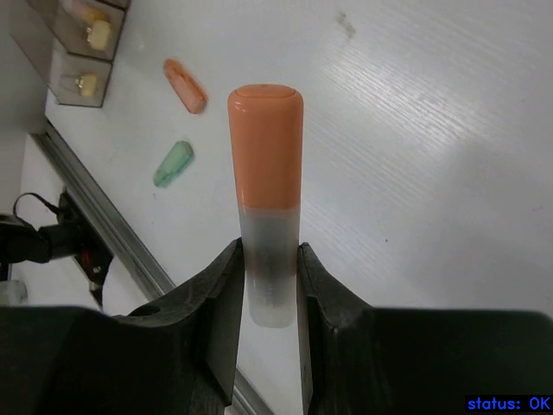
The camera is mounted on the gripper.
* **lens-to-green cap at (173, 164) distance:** 17.0 inches.
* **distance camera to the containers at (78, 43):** 18.0 inches.
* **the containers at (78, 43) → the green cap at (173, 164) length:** 8.7 inches.
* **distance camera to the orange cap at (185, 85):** 15.8 inches.
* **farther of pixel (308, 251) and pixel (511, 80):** Pixel (511, 80).
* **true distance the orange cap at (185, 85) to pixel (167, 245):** 8.7 inches.
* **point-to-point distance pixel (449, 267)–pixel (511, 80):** 5.5 inches.
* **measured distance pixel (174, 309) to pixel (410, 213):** 9.3 inches.
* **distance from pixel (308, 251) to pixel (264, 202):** 1.1 inches.
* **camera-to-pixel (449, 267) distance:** 10.3 inches.
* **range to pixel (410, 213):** 10.8 inches.
